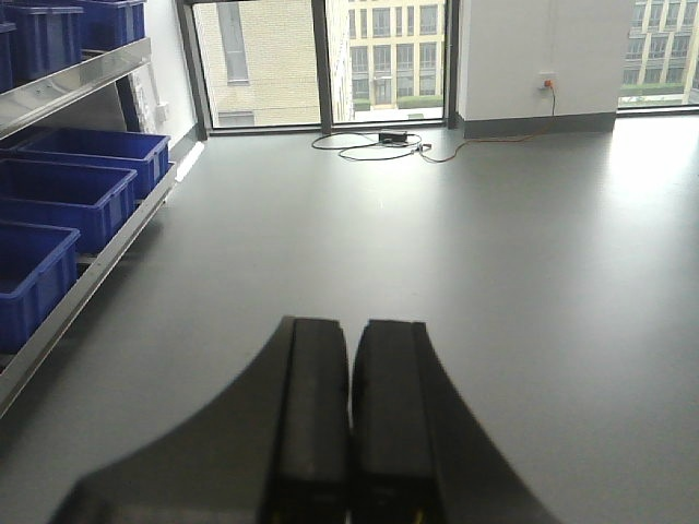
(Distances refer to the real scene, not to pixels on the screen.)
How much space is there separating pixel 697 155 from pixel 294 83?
233.6 cm

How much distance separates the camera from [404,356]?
110mm

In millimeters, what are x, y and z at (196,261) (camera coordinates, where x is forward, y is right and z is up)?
(2077, -543, -90)

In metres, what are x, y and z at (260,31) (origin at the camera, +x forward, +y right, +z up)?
(3.474, -0.492, 1.330)

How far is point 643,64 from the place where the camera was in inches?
127.89

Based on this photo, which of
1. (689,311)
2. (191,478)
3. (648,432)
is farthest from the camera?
(689,311)

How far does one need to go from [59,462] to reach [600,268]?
166.9 centimetres

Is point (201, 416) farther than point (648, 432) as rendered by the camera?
No

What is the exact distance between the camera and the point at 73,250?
5.066 ft

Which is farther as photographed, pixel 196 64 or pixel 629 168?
pixel 196 64

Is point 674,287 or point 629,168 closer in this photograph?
point 674,287

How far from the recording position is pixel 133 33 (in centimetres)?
232.9

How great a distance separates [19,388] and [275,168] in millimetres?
1944

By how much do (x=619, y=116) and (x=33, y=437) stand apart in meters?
3.433

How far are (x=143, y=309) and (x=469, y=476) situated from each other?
185.4 cm

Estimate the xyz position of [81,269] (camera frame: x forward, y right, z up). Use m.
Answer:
(1.688, -0.796, -0.097)

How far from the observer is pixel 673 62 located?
10.679ft

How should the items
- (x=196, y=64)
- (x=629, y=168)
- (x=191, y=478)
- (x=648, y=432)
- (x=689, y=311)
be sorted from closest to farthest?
(x=191, y=478) → (x=648, y=432) → (x=689, y=311) → (x=629, y=168) → (x=196, y=64)

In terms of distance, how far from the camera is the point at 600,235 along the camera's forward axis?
2.026 m

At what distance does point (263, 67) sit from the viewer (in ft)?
11.686

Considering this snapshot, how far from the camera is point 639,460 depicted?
1.133 metres

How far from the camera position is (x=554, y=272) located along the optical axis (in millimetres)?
1814

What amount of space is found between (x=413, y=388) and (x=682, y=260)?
6.767 ft
